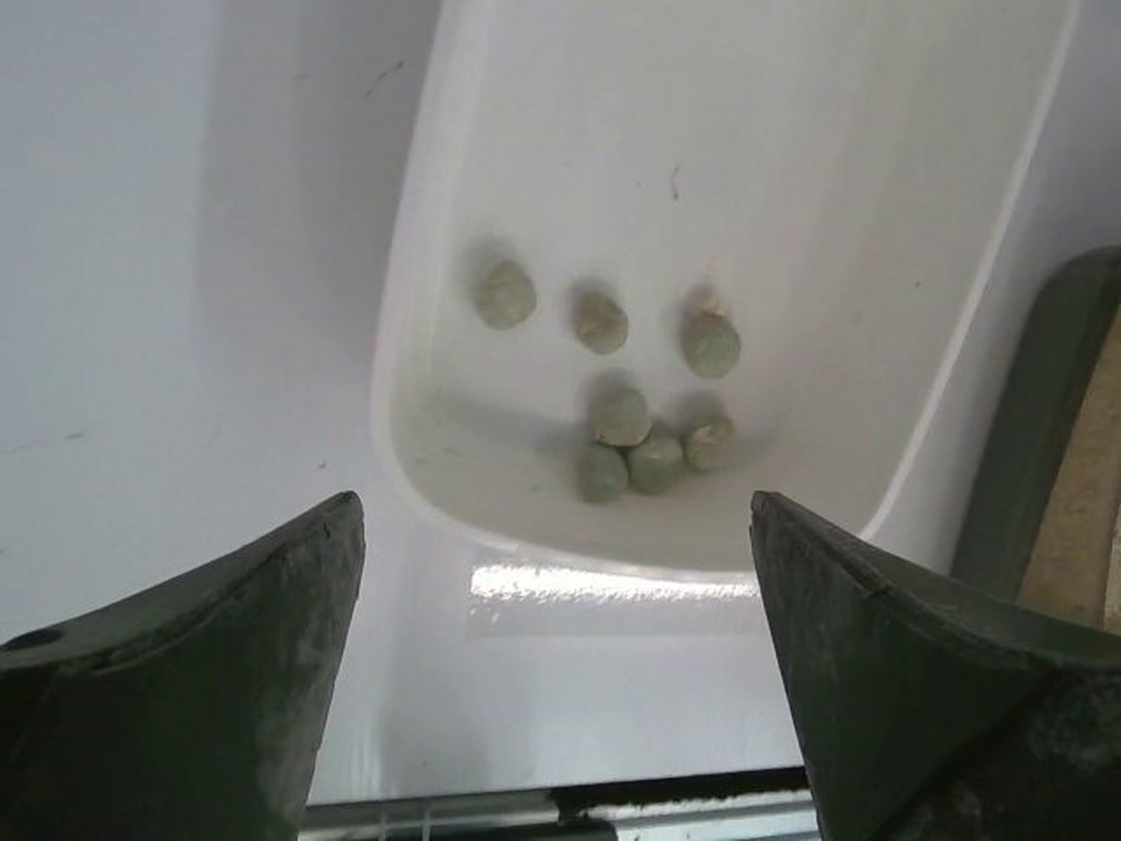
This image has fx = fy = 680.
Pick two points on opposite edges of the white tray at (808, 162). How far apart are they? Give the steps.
Physical size ≈ 28.5 cm
Opposite edges: (402, 205), (971, 311)
Apparent size = √((971 - 402)² + (311 - 205)²) = 579 px
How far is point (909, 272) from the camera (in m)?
0.37
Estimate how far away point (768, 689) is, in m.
0.48
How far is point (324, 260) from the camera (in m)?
0.33
